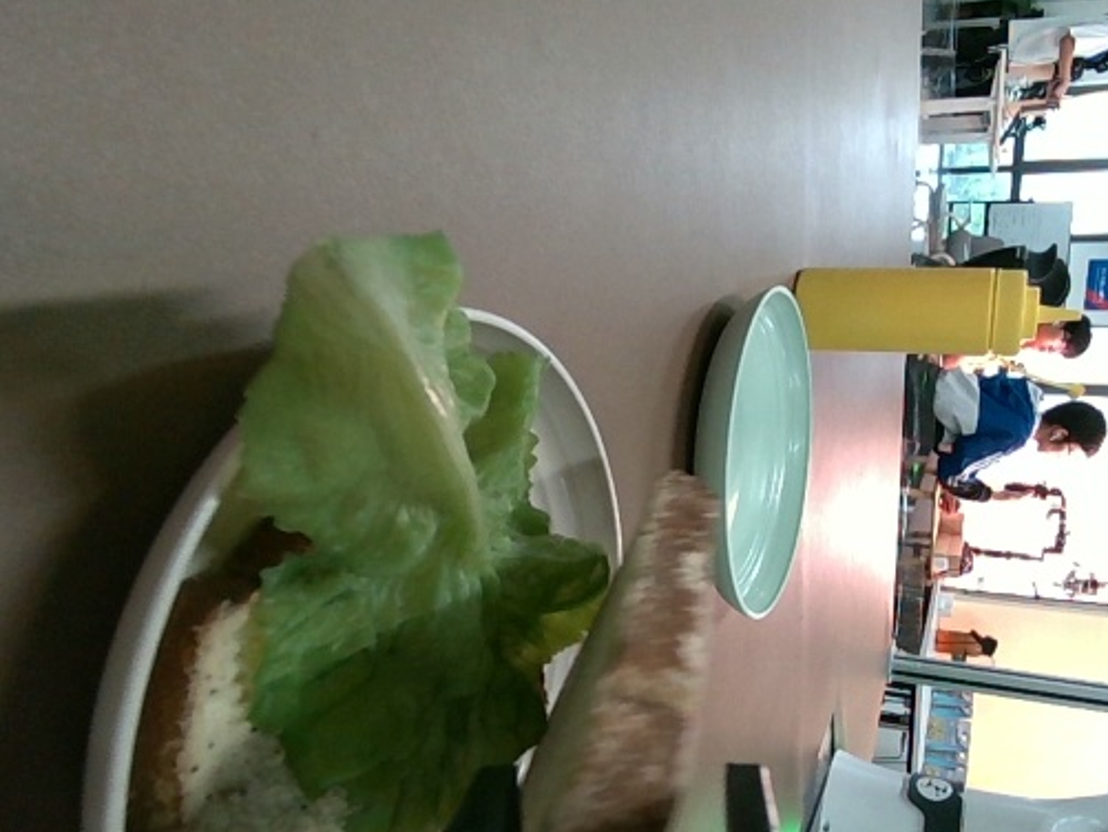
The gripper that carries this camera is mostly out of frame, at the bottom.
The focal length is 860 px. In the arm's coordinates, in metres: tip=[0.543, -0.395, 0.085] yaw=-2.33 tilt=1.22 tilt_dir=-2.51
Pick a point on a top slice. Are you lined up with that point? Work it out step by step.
Top slice: pixel (631, 702)
Where the gripper would land if it went straight down: (373, 755)
Gap right in the picture ≈ -0.001 m
Gap up in the picture ≈ 0.025 m
Picture right, in the arm's axes = (cos(yaw), sin(yaw)) = (cos(-2.33), sin(-2.33)) = (-0.688, -0.725)
Picture up, in the arm's axes = (-sin(yaw), cos(yaw)) = (0.725, -0.688)
Move = gap right * picture right + gap up * picture up = -0.001 * (-0.688, -0.725) + 0.025 * (0.725, -0.688) = (0.019, -0.016) m
Target = tip + move = (0.543, -0.395) + (0.019, -0.016) = (0.562, -0.411) m
Distance to move = sqrt(0.019^2 + (-0.016)^2) = 0.025 m
Lined up (within 0.02 m)? 0.025 >= 0.02, so no
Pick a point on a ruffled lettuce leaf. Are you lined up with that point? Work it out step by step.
Ruffled lettuce leaf: pixel (388, 589)
Where the gripper would land if it went straight down: (373, 755)
Gap right in the picture ≈ 0.011 m
Gap up in the picture ≈ 0.034 m
Picture right, in the arm's axes = (cos(yaw), sin(yaw)) = (cos(-2.33), sin(-2.33)) = (-0.688, -0.725)
Picture up, in the arm's axes = (-sin(yaw), cos(yaw)) = (0.725, -0.688)
Move = gap right * picture right + gap up * picture up = 0.011 * (-0.688, -0.725) + 0.034 * (0.725, -0.688) = (0.017, -0.031) m
Target = tip + move = (0.543, -0.395) + (0.017, -0.031) = (0.560, -0.426) m
Distance to move = sqrt(0.017^2 + (-0.031)^2) = 0.035 m
Lined up (within 0.02 m)? 0.035 >= 0.02, so no
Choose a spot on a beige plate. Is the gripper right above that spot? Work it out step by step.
Beige plate: pixel (587, 445)
Where the gripper would land if it went straight down: (373, 755)
Gap right in the picture ≈ 0.126 m
Gap up in the picture ≈ 0.041 m
Picture right, in the arm's axes = (cos(yaw), sin(yaw)) = (cos(-2.33), sin(-2.33)) = (-0.688, -0.725)
Picture up, in the arm's axes = (-sin(yaw), cos(yaw)) = (0.725, -0.688)
Move = gap right * picture right + gap up * picture up = 0.126 * (-0.688, -0.725) + 0.041 * (0.725, -0.688) = (-0.057, -0.120) m
Target = tip + move = (0.543, -0.395) + (-0.057, -0.120) = (0.486, -0.515) m
Distance to move = sqrt((-0.057)^2 + (-0.120)^2) = 0.133 m
Lined up (within 0.02 m)? 0.133 >= 0.02, so no
